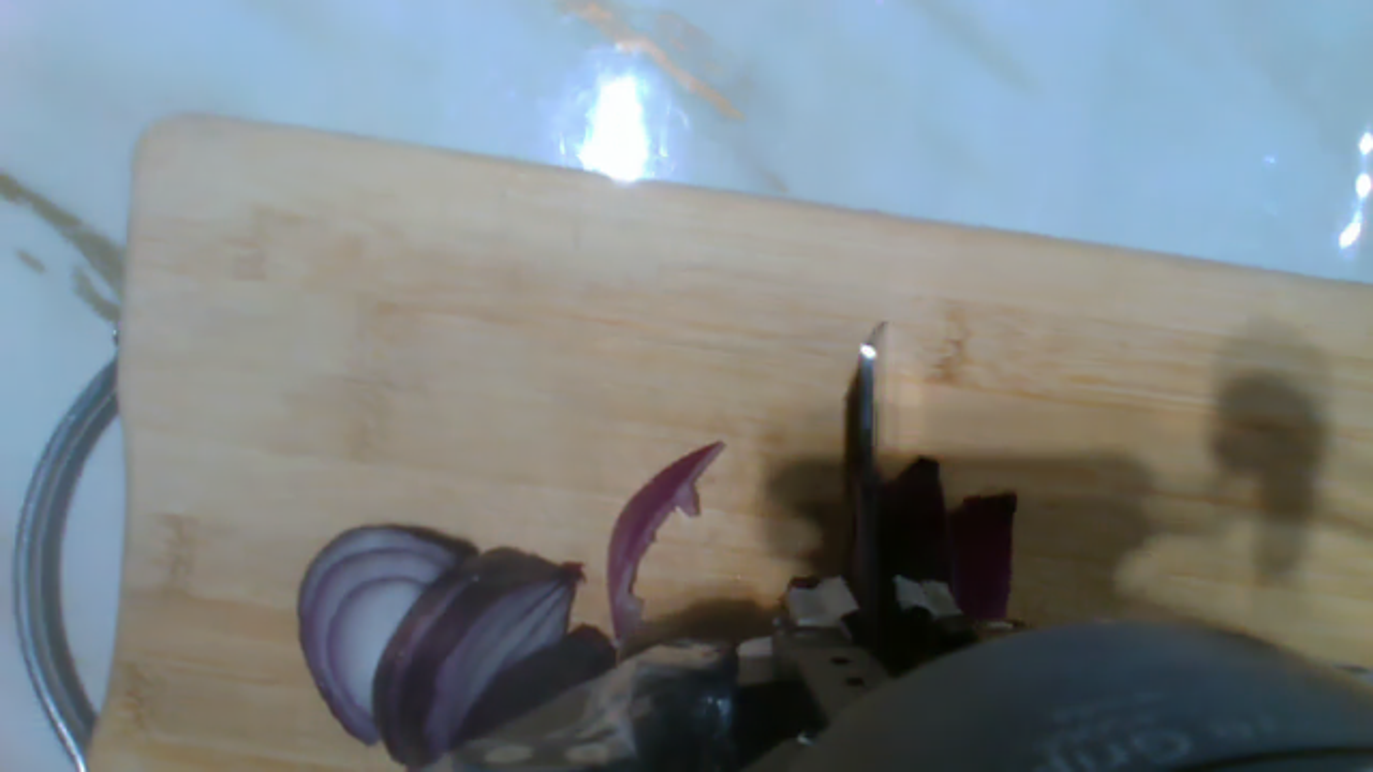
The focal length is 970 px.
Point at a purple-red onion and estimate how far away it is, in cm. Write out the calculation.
Pixel: (378, 558)
Opposite edges: (322, 693), (408, 528)
Span in pixels = sqrt((408 - 322)**2 + (693 - 528)**2) = 186 px
True span ~ 4.4 cm
Depth = focal length * true span / span in pixels = 970 * 4.4 / 186 = 22.9 cm
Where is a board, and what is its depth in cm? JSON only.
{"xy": [445, 333], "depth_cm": 24.0}
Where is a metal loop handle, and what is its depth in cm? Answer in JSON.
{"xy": [65, 698], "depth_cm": 26.3}
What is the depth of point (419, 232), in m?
0.237
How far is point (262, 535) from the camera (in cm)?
24.5
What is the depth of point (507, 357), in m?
0.241
